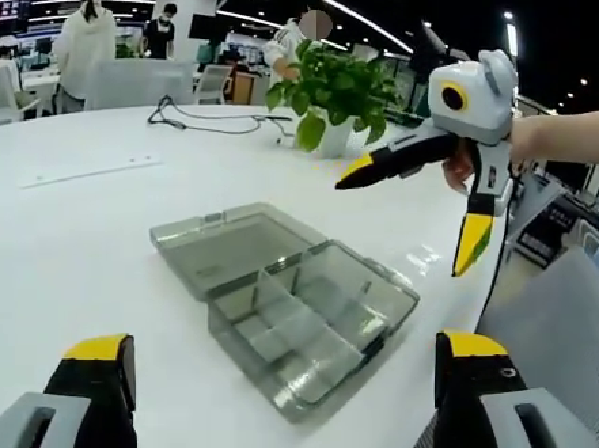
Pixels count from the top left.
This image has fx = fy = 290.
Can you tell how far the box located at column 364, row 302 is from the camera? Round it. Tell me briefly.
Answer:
Roughly 29 centimetres.
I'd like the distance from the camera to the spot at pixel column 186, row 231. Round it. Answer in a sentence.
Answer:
I'd estimate 30 centimetres.
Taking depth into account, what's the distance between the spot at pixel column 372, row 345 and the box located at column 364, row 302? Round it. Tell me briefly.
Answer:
Looks like 10 centimetres.
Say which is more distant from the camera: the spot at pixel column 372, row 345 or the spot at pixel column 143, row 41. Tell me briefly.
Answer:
Farther: the spot at pixel column 143, row 41
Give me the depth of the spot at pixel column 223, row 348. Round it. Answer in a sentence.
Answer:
The spot at pixel column 223, row 348 sits about 22 centimetres away.
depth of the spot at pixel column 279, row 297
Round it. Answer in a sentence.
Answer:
The spot at pixel column 279, row 297 sits about 23 centimetres away.
